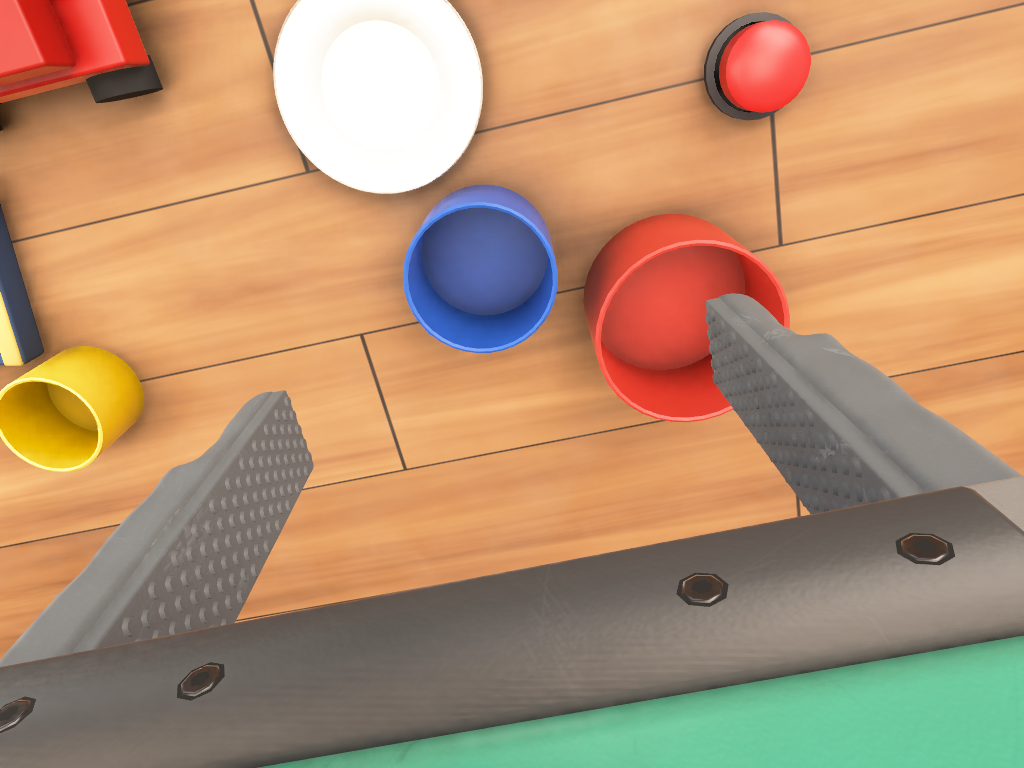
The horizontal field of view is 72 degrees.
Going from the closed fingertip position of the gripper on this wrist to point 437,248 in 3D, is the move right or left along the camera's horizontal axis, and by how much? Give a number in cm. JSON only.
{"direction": "left", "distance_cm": 4.1}

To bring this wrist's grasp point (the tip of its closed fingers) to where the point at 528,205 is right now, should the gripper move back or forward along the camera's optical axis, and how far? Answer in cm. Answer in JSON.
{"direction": "forward", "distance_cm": 20.4}

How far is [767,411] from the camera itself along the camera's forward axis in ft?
0.466

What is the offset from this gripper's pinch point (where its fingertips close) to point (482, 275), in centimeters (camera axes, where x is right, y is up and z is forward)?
(-1.5, 6.6, 23.3)

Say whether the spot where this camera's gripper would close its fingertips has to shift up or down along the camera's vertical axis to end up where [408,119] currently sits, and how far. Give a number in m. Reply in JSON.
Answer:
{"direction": "up", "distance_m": 0.145}

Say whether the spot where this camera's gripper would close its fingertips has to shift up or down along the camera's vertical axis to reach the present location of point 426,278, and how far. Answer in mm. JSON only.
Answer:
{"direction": "up", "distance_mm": 63}

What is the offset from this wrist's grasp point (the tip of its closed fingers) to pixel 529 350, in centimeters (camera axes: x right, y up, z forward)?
(1.4, 2.2, 25.6)

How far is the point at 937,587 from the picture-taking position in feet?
0.199

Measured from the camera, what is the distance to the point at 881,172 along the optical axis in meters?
0.397

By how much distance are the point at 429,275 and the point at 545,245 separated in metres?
0.093

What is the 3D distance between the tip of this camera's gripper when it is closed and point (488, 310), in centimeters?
24.6

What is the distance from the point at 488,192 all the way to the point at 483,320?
0.258 ft

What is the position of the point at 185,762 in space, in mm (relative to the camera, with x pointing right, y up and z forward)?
(-28, -33, 61)

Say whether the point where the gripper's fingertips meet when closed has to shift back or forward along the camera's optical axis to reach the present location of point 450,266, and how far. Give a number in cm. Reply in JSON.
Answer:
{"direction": "forward", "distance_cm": 23.1}

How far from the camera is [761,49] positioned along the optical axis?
13.52 inches

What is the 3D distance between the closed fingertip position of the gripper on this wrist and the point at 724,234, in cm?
23.6

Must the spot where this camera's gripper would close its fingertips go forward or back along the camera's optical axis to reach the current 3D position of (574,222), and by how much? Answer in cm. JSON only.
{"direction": "forward", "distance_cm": 22.3}

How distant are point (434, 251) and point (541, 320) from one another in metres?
0.087

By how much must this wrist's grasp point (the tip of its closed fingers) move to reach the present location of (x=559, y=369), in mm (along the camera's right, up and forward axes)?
(33, 10, 261)

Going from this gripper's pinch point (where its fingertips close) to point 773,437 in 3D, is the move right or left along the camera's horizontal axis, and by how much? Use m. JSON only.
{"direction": "right", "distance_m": 0.056}
